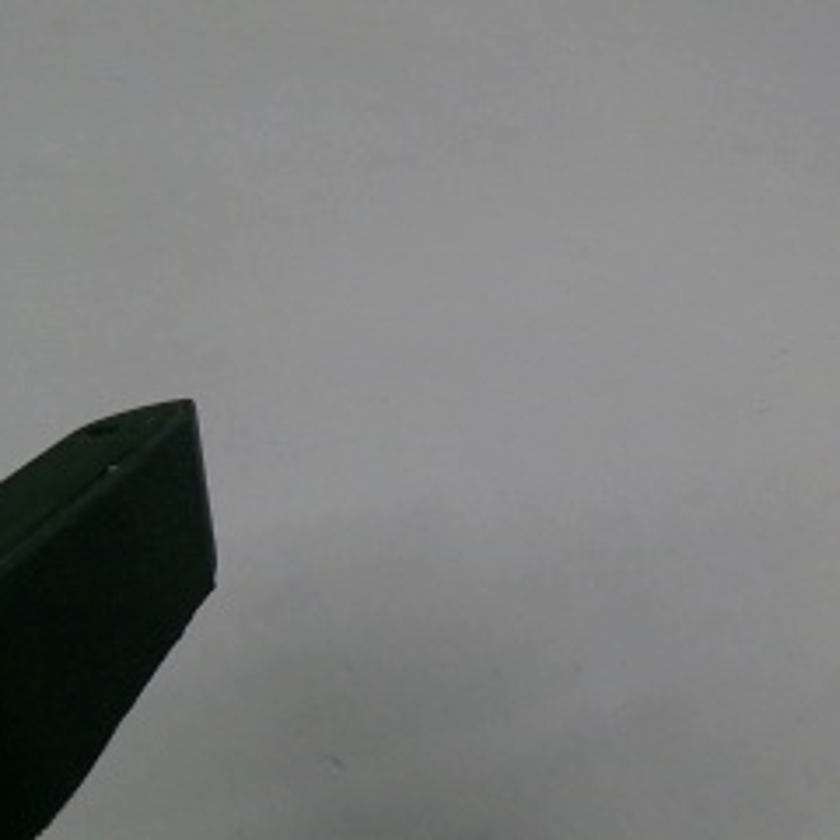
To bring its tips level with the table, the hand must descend 7.2 cm.
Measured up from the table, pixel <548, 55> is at 0.0 cm.
